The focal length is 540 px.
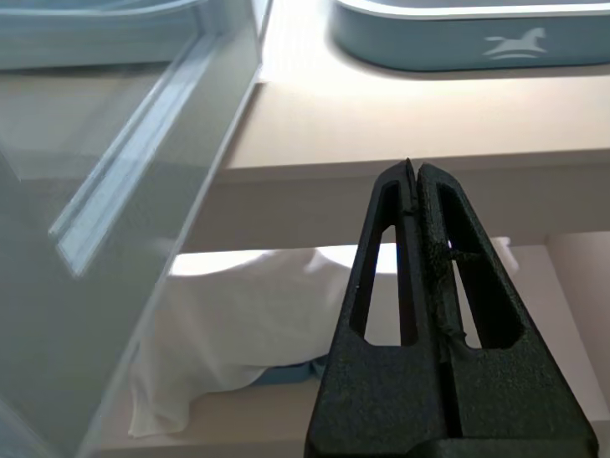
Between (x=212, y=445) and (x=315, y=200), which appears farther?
(x=212, y=445)

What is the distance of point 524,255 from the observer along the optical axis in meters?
0.97

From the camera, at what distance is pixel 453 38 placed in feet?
1.57

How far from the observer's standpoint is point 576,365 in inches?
31.46

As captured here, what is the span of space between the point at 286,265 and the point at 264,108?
0.875 feet

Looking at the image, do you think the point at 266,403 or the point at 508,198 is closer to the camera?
the point at 508,198

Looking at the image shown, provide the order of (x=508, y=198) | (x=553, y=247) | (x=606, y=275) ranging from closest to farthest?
(x=508, y=198)
(x=606, y=275)
(x=553, y=247)

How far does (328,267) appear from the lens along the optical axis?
0.68 metres

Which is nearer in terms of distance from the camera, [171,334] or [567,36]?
[567,36]

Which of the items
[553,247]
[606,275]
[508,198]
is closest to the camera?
[508,198]

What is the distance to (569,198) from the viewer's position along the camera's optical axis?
0.44m

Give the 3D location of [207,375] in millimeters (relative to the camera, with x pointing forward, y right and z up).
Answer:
(796, -135, -206)

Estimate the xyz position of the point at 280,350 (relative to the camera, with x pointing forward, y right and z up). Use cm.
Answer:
(77.0, -3.1, -16.8)

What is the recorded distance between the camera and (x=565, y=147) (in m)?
0.40

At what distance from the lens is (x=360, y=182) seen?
0.43 meters

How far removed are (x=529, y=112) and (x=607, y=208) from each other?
0.11 metres

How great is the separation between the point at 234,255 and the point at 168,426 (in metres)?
0.29

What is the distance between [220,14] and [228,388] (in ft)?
1.80

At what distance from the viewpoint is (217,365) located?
30.81 inches

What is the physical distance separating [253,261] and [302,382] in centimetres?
23.5

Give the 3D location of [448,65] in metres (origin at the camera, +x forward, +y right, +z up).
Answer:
(0.496, 0.135, 0.154)

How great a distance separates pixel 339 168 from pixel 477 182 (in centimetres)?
11.3

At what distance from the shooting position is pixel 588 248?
0.78 metres
